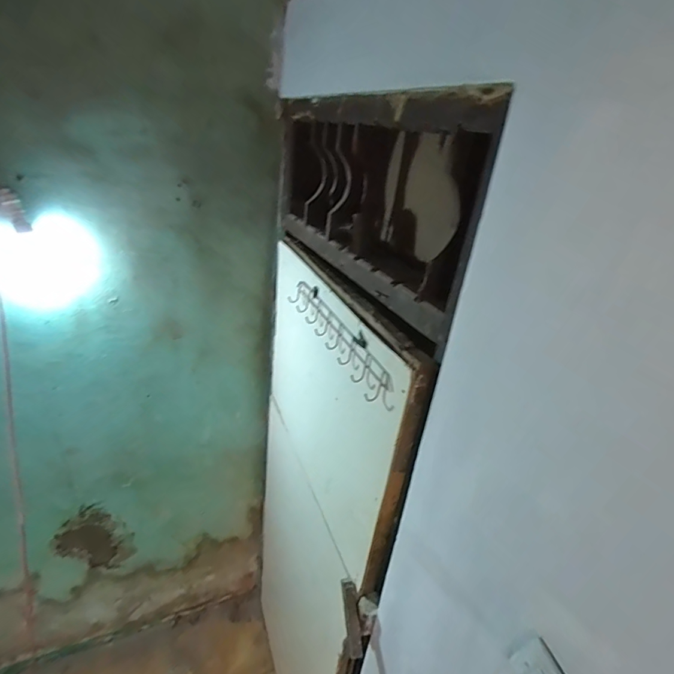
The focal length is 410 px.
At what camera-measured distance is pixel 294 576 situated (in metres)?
1.724

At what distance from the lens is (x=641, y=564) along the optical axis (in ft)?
1.434

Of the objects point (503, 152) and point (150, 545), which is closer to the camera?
point (503, 152)

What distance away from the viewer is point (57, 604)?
1.482m

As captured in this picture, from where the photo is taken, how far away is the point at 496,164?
48.7 cm

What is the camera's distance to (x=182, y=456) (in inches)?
57.56

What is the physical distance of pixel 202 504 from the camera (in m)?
1.589

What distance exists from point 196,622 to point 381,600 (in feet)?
4.669

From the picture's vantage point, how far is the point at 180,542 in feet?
5.330

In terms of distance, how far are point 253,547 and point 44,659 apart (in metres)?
0.829

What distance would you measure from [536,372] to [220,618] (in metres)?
1.945

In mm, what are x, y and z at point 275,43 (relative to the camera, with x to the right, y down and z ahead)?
(-164, -778, 1093)

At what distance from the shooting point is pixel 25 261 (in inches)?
42.36

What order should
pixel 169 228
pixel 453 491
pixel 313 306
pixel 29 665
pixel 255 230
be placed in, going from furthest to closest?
pixel 29 665 → pixel 255 230 → pixel 169 228 → pixel 313 306 → pixel 453 491

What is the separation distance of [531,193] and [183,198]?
0.998 m

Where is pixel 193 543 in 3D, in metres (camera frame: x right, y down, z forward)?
(-0.580, 0.834, 1.660)

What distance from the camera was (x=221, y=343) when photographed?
1.346 m

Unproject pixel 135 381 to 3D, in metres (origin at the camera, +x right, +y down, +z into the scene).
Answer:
(-0.632, 0.140, 1.292)

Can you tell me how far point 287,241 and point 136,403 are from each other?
70.7 cm

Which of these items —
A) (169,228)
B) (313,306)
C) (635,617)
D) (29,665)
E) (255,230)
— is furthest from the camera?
(29,665)

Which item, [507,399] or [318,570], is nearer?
[507,399]

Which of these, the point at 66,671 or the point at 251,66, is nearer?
the point at 251,66

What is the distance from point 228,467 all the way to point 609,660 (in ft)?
4.382
